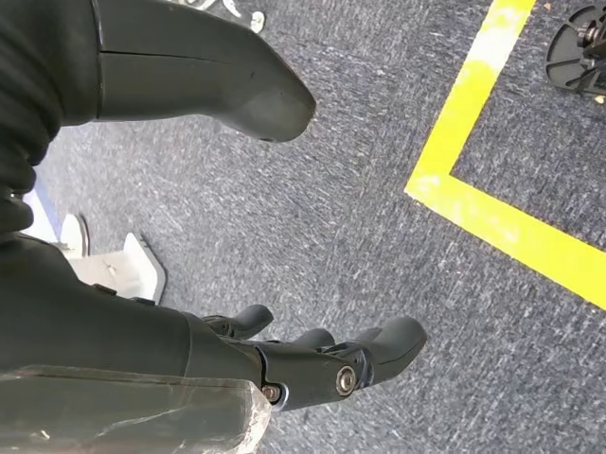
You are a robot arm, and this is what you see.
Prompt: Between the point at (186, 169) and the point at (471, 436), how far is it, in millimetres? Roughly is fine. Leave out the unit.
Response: 922

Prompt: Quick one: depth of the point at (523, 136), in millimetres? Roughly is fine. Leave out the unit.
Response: 542

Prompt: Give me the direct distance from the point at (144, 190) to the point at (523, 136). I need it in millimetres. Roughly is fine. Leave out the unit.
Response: 1117

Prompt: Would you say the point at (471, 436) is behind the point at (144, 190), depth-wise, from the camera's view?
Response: No.

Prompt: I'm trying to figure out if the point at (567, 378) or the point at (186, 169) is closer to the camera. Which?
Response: point at (567, 378)

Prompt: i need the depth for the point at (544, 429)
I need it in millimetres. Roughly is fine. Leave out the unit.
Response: 525

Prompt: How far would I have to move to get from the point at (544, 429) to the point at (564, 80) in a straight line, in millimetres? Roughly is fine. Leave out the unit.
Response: 454

